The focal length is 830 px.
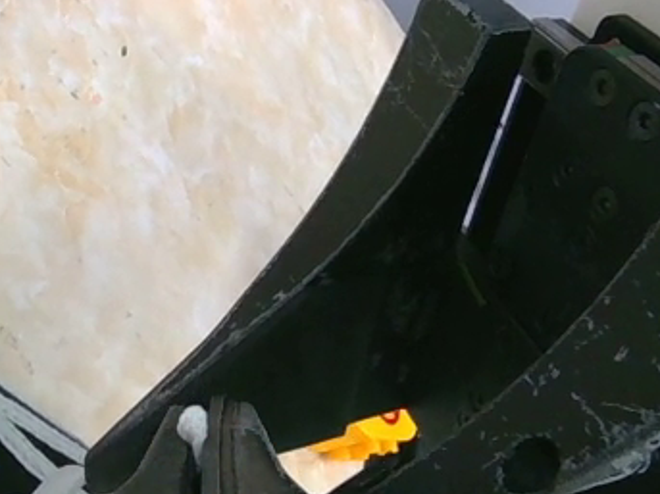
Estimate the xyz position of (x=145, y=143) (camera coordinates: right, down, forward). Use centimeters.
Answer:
(-8.1, -4.5, 35.7)

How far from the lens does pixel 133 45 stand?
0.376 m

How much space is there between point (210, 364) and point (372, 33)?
1.646 ft

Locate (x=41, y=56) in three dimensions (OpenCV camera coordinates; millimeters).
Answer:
(-114, -75, 321)

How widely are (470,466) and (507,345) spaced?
0.044 metres

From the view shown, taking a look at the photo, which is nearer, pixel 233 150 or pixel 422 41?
pixel 422 41

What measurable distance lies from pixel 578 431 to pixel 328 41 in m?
0.466

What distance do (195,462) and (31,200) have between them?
0.674 ft

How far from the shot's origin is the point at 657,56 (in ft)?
0.479

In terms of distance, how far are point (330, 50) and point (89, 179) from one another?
27.3cm

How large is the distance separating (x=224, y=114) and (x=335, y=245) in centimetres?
27.2

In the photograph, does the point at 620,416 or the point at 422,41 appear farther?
the point at 422,41

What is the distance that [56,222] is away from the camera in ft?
0.970

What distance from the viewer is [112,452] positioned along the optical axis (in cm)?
16.7

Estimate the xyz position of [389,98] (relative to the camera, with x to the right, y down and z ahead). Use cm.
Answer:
(1.0, -2.8, 16.3)

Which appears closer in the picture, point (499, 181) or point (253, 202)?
point (499, 181)

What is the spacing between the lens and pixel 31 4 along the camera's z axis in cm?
32.8

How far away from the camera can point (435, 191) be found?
0.531ft

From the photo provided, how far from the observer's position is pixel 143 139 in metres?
0.356

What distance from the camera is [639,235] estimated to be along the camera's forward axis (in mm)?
138

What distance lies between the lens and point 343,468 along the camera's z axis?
1.288ft

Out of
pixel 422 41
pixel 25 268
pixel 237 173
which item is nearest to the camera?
pixel 422 41

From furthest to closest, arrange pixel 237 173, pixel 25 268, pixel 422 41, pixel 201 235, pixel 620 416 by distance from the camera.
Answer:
pixel 237 173, pixel 201 235, pixel 25 268, pixel 422 41, pixel 620 416
